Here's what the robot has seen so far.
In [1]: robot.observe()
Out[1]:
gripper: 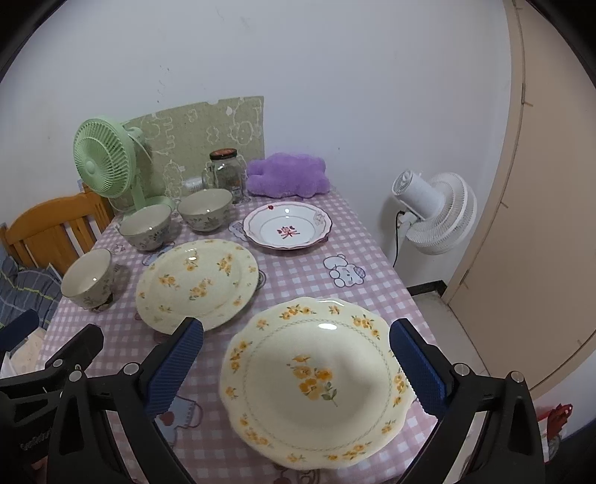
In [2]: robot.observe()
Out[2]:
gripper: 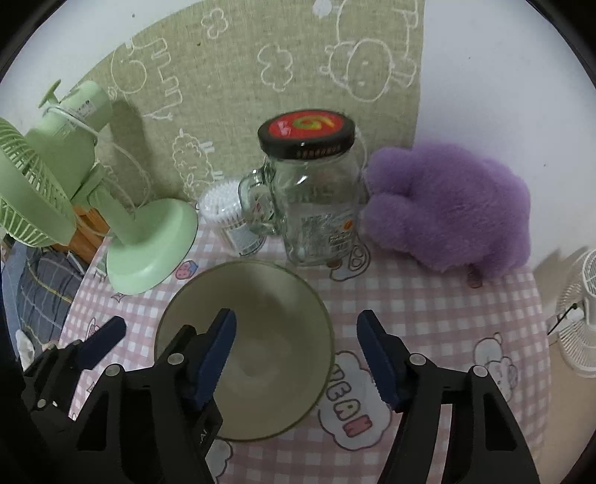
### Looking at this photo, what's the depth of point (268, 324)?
around 17.2 cm

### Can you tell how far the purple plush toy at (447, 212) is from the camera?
around 18.0 cm

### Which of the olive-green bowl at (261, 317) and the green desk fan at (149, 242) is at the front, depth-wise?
the olive-green bowl

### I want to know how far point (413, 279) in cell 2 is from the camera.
around 21.8 cm

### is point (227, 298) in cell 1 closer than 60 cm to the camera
yes

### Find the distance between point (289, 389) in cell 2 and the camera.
around 13.5 cm

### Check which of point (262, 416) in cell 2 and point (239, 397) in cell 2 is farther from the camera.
point (239, 397) in cell 2

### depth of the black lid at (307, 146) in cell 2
around 13.3 cm

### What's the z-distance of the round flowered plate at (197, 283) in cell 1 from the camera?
around 35.9 cm

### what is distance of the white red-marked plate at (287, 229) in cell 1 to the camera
around 48.4 cm

